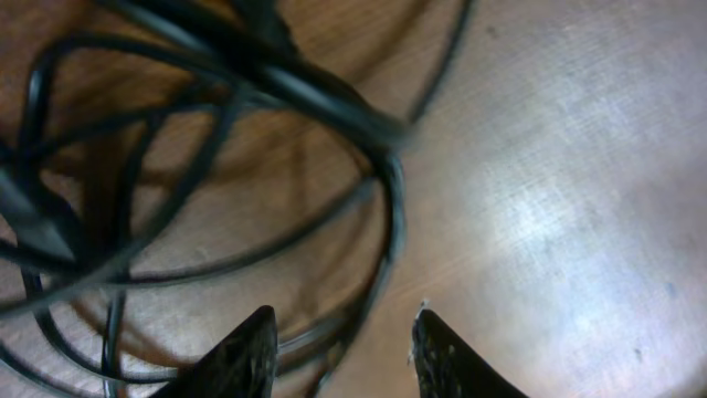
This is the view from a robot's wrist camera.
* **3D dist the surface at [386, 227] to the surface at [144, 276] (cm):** 7.7
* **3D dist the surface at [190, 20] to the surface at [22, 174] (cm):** 5.9
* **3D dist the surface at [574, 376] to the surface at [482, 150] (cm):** 12.1
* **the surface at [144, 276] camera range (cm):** 10.9
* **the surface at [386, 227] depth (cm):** 12.0
